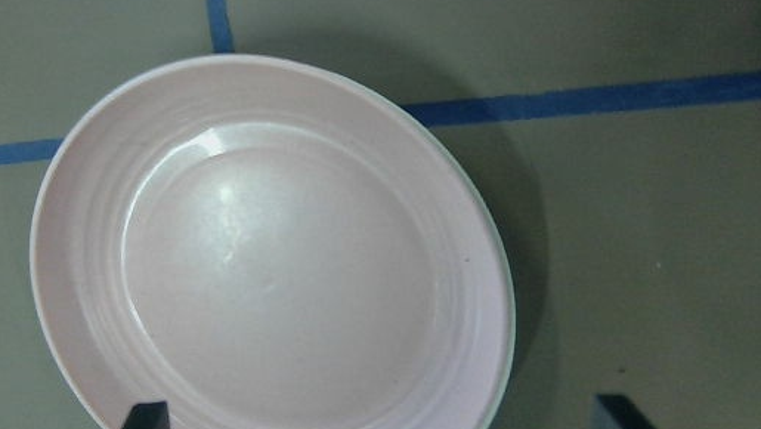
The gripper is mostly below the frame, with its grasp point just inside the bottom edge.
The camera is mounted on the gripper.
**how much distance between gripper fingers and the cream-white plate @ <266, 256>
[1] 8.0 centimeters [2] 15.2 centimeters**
2

